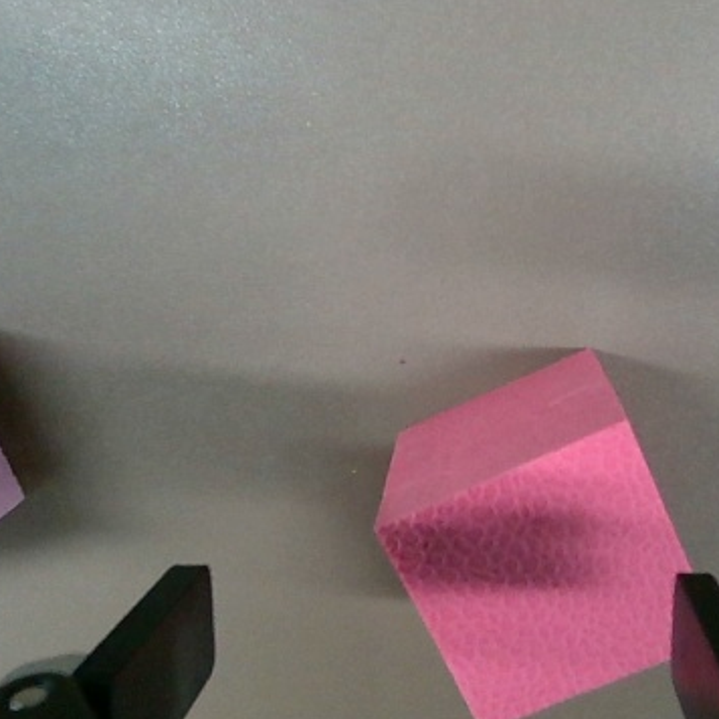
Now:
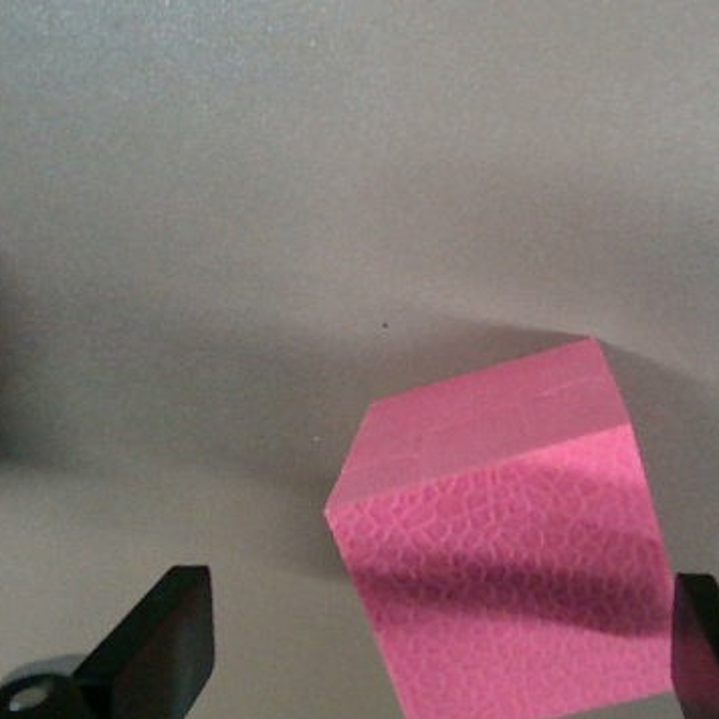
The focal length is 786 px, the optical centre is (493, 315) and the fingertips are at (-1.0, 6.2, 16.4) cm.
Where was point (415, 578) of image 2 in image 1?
[460, 579]
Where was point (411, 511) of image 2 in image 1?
[449, 521]
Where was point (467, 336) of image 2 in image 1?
[477, 362]
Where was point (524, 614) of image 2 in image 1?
[558, 598]
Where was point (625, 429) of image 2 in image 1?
[623, 425]
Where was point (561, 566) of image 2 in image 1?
[586, 551]
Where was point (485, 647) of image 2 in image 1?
[528, 631]
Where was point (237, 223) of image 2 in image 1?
[261, 289]
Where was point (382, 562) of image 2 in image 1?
[430, 568]
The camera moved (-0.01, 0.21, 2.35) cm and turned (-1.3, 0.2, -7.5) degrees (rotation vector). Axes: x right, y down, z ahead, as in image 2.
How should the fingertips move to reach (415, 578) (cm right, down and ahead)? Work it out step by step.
Same point in image 1: (460, 579)
Lens distortion: small
Without the rotation = (460, 579) rotated by (1.3, -0.2, 7.5) degrees = (425, 553)
Disparity in y = 553 - 578 = -25 px
Pixels from centre = 553 - 315 = 238 px
Depth = (focal length × move down - pixels from centre × move ahead) / disparity = (786 × 0.21 - 238 × 2.35) / (-25) = (165.06 - 559.3) / (-25) = -394.24 / (-25) = 15.8 cm
Right of the camera = (x - centre x) × depth / focal length = (415 - 493) × 15.8 / 786 = -1.6 cm
Down from the camera = (y - centre y) × depth / focal length = (578 - 315) × 15.8 / 786 = 5.3 cm
Offset = (right, down, depth) - fingertips = (-1.6, 5.3, 15.8) - (-1.0, 6.2, 16.4) = (-0.6, -0.9, -0.6) cm
Would the fingertips close on that exact spot? yes
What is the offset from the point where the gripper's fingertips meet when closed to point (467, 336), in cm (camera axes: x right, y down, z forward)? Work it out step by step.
Same point in image 1: (477, 362)
Lens distortion: small
Without the rotation = (477, 362) rotated by (1.3, -0.2, 7.5) degrees = (469, 342)
Disparity in y = 342 - 336 = 6 px, too small to triangulate
Estimated depth ≈ 20.2 cm
Right of the camera = (x - centre x) × depth / focal length = (467 - 493) × 20.2 / 786 = -0.7 cm
Down from the camera = (y - centre y) × depth / focal length = (336 - 315) × 20.2 / 786 = 0.5 cm
Offset = (right, down, depth) - fingertips = (-0.7, 0.5, 20.2) - (-1.0, 6.2, 16.4) = (0.3, -5.7, 3.8) cm
Would the fingertips close on that exact spot? no
